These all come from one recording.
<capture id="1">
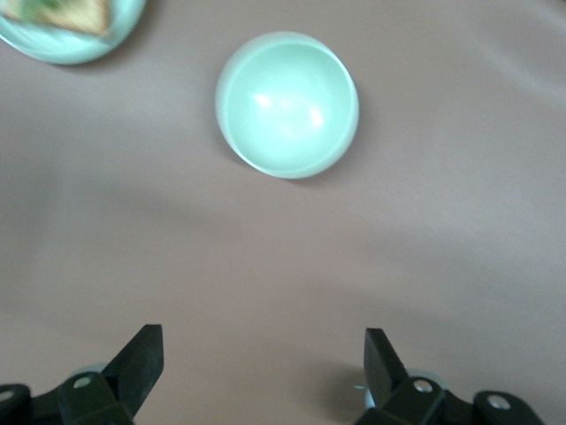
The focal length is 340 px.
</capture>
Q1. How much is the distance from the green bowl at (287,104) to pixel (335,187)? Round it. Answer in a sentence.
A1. The Euclidean distance from the green bowl at (287,104) to pixel (335,187) measures 11 cm.

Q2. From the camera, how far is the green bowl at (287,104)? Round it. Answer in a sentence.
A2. The green bowl at (287,104) sits 38 cm from the camera.

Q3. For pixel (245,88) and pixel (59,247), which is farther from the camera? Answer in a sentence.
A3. Of the pair pixel (245,88) and pixel (59,247), the one farther out is pixel (59,247).

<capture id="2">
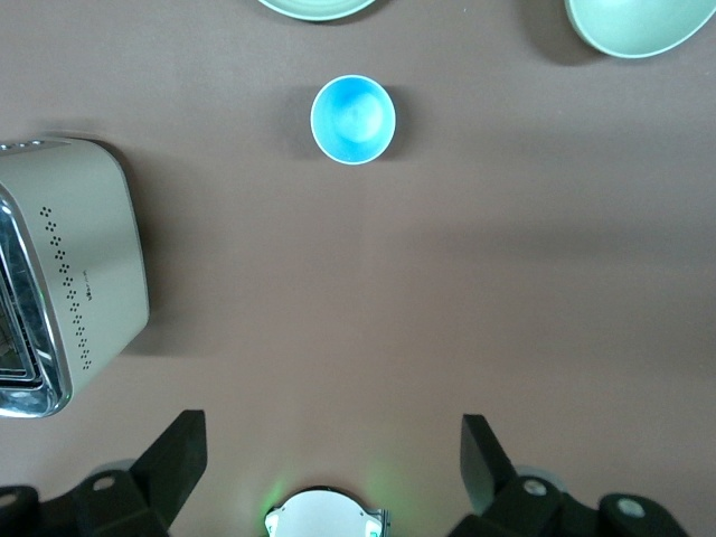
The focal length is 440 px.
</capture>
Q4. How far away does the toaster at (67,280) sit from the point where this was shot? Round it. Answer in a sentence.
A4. The camera sees the toaster at (67,280) at a depth of 40 cm.

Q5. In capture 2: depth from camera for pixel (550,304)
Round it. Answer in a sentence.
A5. Seen from the camera, pixel (550,304) lies at a depth of 54 cm.

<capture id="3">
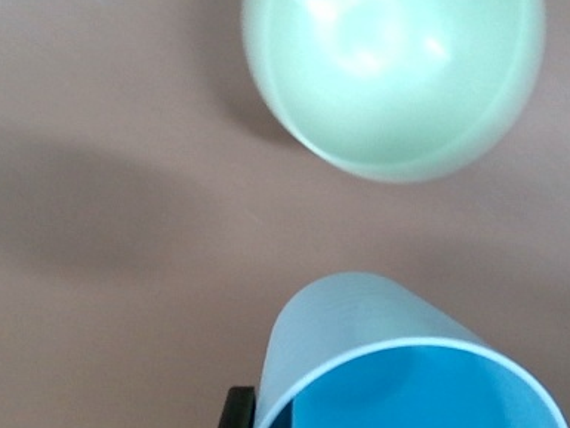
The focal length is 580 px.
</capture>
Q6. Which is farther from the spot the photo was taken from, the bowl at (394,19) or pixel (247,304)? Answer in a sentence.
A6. Looking at the bowl at (394,19) and pixel (247,304), the one further back is pixel (247,304).

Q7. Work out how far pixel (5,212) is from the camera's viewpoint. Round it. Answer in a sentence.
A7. Looking through the camera, pixel (5,212) is about 31 cm away.

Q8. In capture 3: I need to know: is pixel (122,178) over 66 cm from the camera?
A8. No.

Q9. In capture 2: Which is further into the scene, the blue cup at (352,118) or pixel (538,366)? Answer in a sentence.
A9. Of the blue cup at (352,118) and pixel (538,366), the camera is farther from pixel (538,366).

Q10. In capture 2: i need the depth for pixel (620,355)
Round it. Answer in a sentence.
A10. Pixel (620,355) is at a depth of 56 cm.

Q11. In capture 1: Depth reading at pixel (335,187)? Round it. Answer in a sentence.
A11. The distance between the lens and pixel (335,187) is 40 cm.

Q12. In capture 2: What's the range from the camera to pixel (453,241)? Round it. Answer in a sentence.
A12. Looking through the camera, pixel (453,241) is about 51 cm away.

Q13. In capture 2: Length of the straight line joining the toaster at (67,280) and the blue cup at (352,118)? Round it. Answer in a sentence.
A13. Measured point to point, the toaster at (67,280) and the blue cup at (352,118) are 32 cm apart.

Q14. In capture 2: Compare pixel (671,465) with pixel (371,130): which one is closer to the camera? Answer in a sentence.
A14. Looking at pixel (671,465) and pixel (371,130), what sits nearer the lens is pixel (371,130).

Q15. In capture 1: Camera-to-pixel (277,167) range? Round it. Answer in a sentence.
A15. The z-distance from the camera to pixel (277,167) is 37 cm.

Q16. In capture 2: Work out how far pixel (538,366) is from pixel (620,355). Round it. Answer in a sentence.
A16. The straight-line distance between pixel (538,366) and pixel (620,355) is 10 cm.

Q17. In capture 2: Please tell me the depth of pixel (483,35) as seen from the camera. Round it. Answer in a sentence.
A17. The camera sees pixel (483,35) at a depth of 43 cm.

